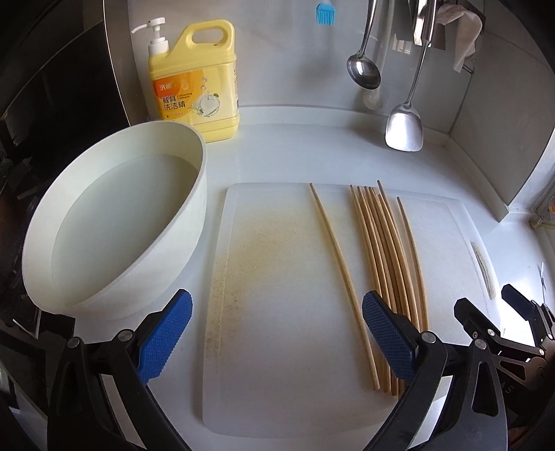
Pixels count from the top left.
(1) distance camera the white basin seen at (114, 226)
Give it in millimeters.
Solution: 205 millimeters
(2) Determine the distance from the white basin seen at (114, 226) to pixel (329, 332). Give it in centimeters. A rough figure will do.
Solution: 26 centimeters
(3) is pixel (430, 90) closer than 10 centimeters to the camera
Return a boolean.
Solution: false
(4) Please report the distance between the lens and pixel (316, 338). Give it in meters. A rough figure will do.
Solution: 0.16 meters
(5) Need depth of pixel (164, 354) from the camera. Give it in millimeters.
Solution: 69 millimeters
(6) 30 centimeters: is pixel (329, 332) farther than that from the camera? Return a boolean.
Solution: false
